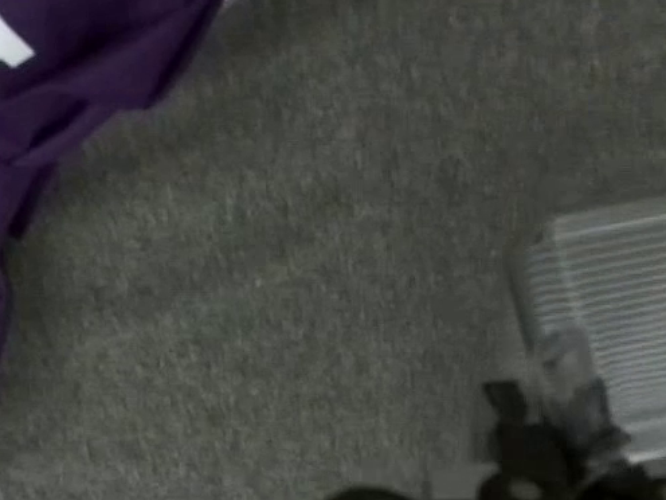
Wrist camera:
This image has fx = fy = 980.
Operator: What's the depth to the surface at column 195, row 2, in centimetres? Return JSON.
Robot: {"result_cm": 22}
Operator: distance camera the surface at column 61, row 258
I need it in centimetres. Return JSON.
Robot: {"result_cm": 29}
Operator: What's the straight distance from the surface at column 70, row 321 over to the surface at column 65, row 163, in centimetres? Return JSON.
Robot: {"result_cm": 5}
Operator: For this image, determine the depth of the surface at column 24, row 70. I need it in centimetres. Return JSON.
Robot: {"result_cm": 21}
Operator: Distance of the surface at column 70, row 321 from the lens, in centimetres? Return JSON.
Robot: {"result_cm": 30}
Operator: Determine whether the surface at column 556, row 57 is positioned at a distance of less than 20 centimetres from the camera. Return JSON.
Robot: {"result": false}
